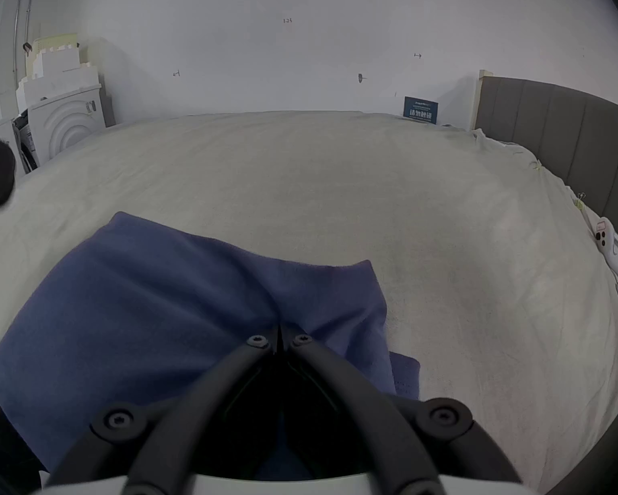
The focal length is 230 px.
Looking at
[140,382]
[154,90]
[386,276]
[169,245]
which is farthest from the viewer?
[154,90]

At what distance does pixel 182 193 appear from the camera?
0.259 m

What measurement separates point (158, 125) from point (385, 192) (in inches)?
37.57

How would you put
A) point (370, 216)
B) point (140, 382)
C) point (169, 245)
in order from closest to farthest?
1. point (140, 382)
2. point (169, 245)
3. point (370, 216)

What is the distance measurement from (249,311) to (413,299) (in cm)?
11.9

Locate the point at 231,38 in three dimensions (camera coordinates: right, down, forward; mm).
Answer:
(-350, -1014, 752)

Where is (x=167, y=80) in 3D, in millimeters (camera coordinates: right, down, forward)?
(-781, -939, 885)

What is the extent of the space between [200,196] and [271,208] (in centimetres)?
9.7

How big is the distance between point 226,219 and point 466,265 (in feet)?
0.794

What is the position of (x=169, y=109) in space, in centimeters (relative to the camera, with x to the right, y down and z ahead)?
(-80.7, -80.3, 99.8)

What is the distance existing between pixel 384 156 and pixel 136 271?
1.335 ft

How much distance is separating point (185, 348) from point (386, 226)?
203 millimetres

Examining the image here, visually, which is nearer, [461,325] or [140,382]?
[140,382]

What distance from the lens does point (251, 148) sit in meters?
0.392

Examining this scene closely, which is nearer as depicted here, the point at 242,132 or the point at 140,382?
the point at 140,382

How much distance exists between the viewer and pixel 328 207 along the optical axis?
0.809 feet

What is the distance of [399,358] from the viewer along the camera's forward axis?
0.390 ft

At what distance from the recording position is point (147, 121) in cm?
91.3

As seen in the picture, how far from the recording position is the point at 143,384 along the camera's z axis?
0.084 meters

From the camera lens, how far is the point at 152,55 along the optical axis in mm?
773

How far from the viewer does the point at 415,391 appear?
104 mm

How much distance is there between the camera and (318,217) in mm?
233
